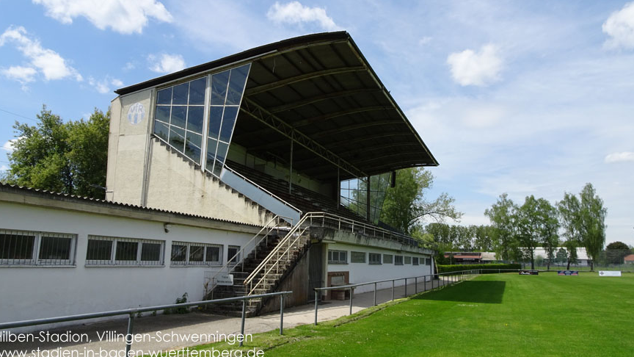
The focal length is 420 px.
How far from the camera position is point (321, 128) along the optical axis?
98.7ft

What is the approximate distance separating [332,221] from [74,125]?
2803 centimetres

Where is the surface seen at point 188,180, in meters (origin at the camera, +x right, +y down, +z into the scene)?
(-6.42, 0.09, 21.25)

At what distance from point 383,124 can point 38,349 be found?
965 inches

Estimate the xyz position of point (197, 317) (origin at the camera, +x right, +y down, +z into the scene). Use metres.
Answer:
(-3.52, 4.08, 12.43)

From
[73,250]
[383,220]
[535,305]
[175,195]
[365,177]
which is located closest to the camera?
[73,250]

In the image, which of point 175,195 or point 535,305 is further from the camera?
point 175,195

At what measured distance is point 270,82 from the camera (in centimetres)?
2260

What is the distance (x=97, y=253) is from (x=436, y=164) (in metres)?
32.4

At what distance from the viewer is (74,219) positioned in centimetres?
1108

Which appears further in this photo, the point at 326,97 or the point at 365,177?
the point at 365,177

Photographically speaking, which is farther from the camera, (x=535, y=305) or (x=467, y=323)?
(x=535, y=305)

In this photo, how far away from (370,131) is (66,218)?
23.6 m

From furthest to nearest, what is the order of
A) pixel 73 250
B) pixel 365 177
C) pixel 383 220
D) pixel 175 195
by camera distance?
pixel 383 220
pixel 365 177
pixel 175 195
pixel 73 250

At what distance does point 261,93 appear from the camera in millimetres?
24120

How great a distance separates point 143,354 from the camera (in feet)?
24.1

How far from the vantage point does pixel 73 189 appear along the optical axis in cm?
3966

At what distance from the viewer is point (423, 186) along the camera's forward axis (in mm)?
61577

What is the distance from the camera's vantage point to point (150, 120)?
73.2ft

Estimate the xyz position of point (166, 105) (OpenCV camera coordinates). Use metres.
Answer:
(-7.98, -3.87, 22.44)

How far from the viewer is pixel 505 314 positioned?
14.7 m

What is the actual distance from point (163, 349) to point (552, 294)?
23.1 m

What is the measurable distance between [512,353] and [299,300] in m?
9.36
